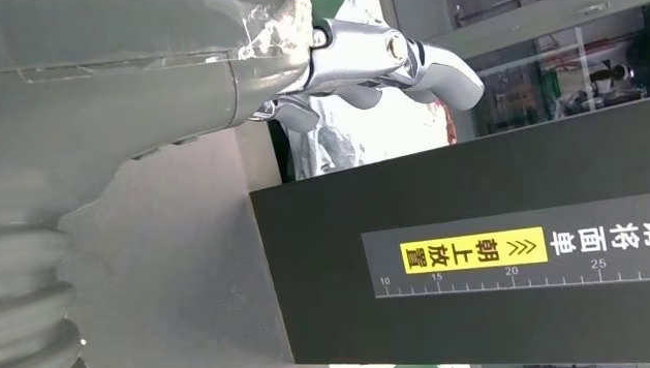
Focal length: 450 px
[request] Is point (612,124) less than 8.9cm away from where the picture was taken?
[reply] no
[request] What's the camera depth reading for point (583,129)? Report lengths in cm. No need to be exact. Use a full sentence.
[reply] Measured from the camera, point (583,129) is 22cm away.
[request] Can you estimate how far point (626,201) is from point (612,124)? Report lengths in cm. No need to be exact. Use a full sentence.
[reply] The straight-line distance between point (612,124) and point (626,201) is 4cm.
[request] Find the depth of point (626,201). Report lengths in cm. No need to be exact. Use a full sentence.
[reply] Point (626,201) appears at a camera distance of 21cm.
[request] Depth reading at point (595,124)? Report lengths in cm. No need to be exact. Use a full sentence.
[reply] Point (595,124) appears at a camera distance of 22cm.
